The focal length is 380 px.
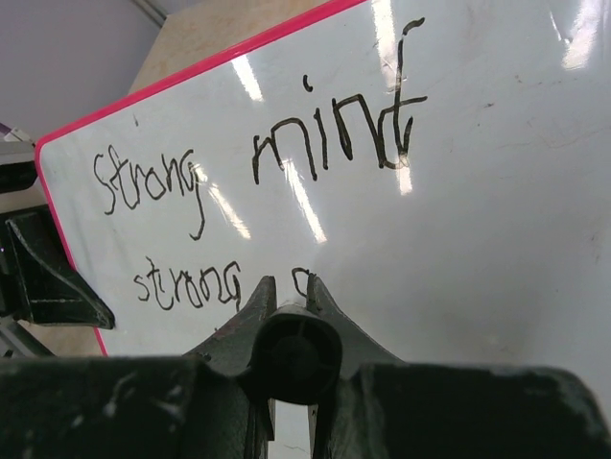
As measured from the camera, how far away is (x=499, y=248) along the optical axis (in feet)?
0.497

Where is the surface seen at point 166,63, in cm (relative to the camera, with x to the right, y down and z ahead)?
(-28.0, -33.3, 75.2)

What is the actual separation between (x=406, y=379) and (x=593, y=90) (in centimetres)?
13.8

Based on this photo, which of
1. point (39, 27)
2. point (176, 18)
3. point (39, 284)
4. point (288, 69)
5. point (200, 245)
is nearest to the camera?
point (288, 69)

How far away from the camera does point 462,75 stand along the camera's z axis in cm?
14.3

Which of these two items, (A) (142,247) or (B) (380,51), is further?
(A) (142,247)

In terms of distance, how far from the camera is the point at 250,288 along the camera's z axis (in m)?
0.228

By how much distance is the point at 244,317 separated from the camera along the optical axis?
109mm

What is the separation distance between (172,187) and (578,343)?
0.739 feet

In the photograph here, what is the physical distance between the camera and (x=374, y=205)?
17.4 cm

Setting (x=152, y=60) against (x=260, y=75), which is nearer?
(x=260, y=75)

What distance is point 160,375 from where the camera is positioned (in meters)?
0.037

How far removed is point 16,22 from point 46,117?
0.166 meters

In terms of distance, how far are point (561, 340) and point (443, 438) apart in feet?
0.475

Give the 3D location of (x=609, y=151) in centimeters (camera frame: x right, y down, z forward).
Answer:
(10.4, -2.7, 12.7)

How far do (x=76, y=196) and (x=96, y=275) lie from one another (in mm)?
68

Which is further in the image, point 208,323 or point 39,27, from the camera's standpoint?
point 39,27

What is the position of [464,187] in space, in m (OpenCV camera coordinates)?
(0.065, -0.017, 0.152)

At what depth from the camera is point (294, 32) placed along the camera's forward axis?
0.558 feet

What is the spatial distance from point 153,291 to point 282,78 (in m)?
0.188

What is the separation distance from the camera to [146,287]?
285 mm

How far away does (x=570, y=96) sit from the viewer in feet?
0.422

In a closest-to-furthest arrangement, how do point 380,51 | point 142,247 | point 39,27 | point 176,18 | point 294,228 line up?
point 380,51
point 294,228
point 142,247
point 39,27
point 176,18
